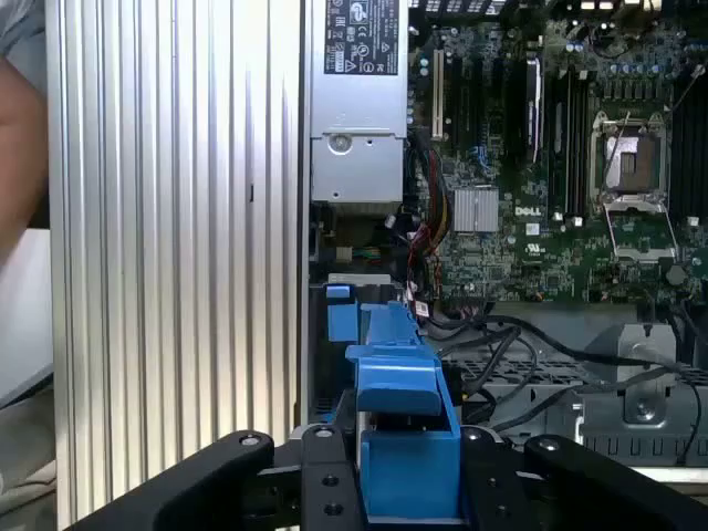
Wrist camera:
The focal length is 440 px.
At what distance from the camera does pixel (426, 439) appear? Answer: 10.9 centimeters or so.
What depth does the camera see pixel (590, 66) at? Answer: Close to 42.9 centimeters.
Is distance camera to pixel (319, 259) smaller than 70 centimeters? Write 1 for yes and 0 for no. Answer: 1
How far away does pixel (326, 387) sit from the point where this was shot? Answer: 37.9 centimeters from the camera.
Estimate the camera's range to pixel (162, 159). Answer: 45.7 centimeters or so.
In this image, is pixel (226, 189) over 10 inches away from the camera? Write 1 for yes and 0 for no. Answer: 1
